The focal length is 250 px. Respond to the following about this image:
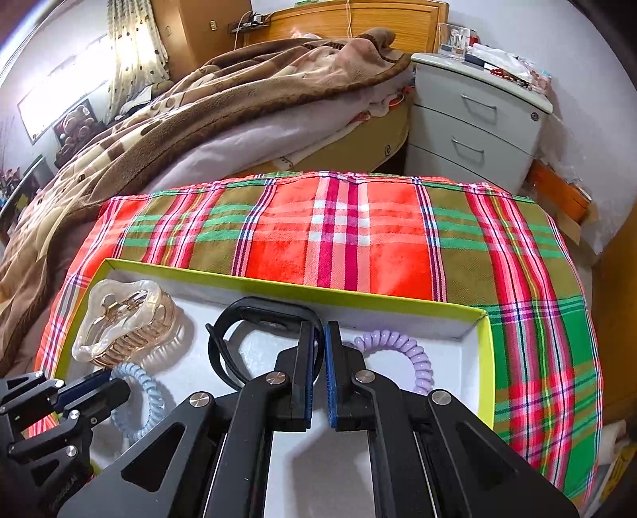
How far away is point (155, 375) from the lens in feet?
0.414

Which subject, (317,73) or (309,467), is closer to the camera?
(309,467)

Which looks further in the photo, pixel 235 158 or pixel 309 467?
pixel 235 158

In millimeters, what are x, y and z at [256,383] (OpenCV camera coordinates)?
(-20, 38, 73)

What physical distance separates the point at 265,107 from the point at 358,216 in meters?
0.354

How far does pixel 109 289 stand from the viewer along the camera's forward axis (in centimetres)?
12.3

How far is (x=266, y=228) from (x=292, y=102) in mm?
358

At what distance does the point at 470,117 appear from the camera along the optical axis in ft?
1.544

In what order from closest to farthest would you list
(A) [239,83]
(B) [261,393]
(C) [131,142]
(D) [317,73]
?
(B) [261,393]
(C) [131,142]
(D) [317,73]
(A) [239,83]

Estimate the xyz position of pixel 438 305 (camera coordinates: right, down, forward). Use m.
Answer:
(0.059, 0.018, 0.107)

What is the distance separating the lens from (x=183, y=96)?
0.658 meters

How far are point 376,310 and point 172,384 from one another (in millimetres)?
133

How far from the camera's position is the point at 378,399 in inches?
2.57

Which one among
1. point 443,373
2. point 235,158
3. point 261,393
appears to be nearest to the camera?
point 261,393

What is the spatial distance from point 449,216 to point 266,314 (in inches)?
6.11

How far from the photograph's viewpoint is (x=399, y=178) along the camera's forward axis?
202 millimetres

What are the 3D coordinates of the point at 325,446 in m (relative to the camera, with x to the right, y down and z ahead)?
(0.005, 0.091, 0.101)

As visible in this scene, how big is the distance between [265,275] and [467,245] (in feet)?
0.484

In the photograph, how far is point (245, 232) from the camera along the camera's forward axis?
0.581 feet

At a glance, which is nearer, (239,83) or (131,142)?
(131,142)

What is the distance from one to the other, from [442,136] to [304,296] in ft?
2.322

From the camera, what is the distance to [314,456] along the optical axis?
3.85 inches

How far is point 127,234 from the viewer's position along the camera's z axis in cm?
20.5
